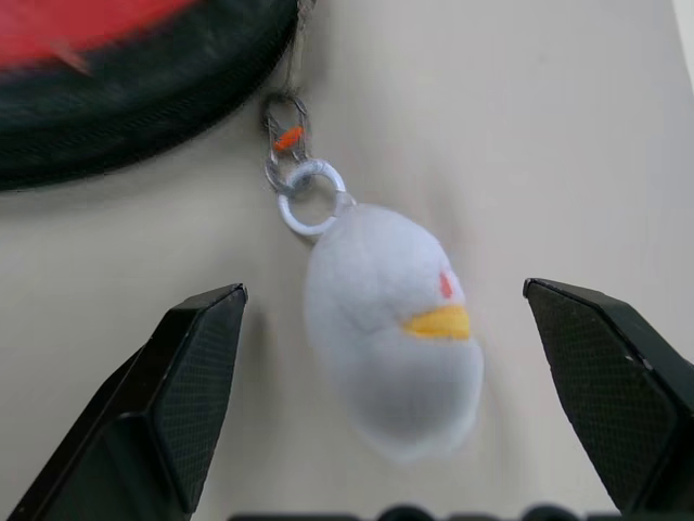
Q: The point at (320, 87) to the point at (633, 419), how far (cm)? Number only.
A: 11
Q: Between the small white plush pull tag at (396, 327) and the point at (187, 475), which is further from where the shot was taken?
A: small white plush pull tag at (396, 327)
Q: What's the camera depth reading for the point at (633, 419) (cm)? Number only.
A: 7
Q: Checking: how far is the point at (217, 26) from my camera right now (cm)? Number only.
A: 10
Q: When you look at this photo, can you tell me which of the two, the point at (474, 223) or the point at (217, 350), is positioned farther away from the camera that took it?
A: point at (474, 223)
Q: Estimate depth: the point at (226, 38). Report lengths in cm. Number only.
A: 10
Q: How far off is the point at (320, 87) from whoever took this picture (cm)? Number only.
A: 13
